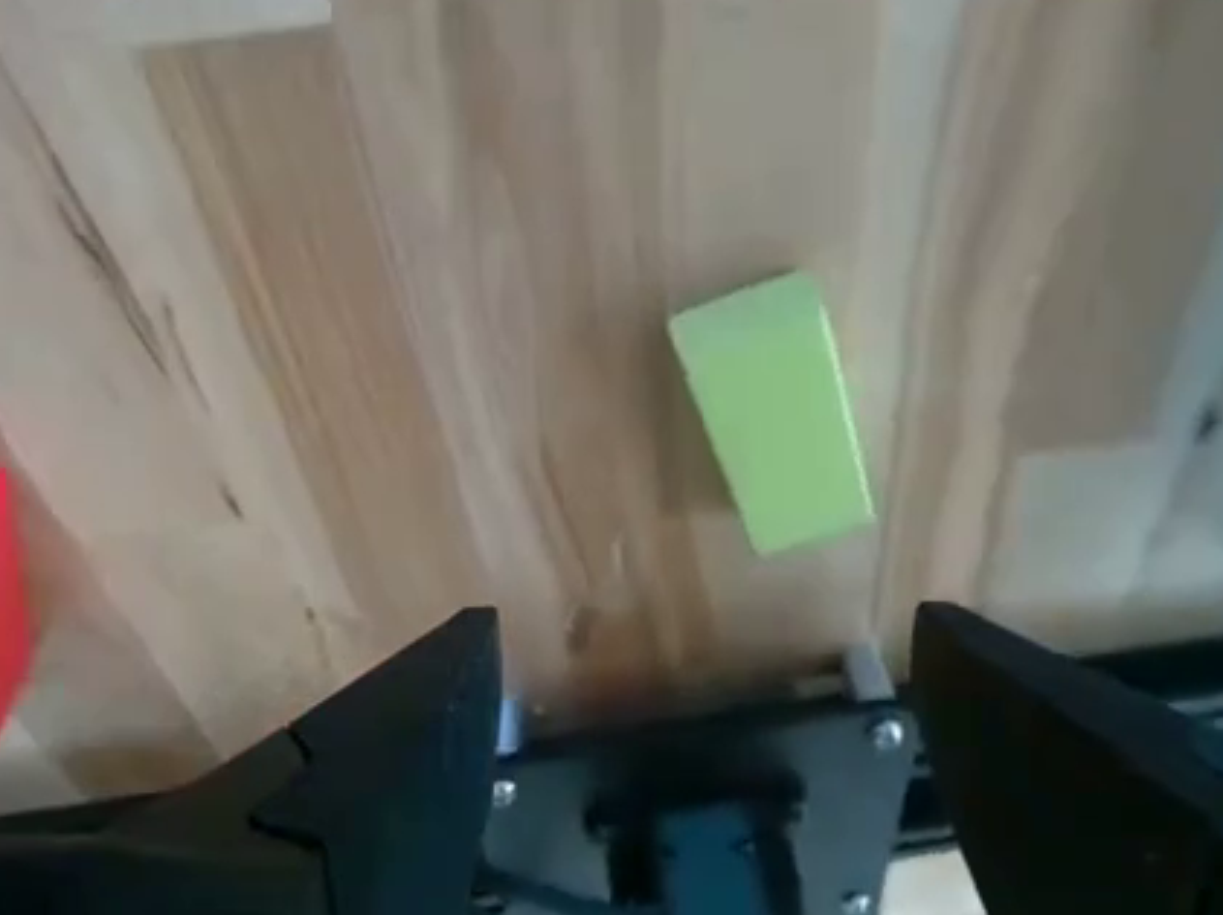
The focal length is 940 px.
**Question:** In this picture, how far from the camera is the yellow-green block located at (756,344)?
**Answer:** 7.5 in

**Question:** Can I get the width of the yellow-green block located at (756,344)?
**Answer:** 1.2 in

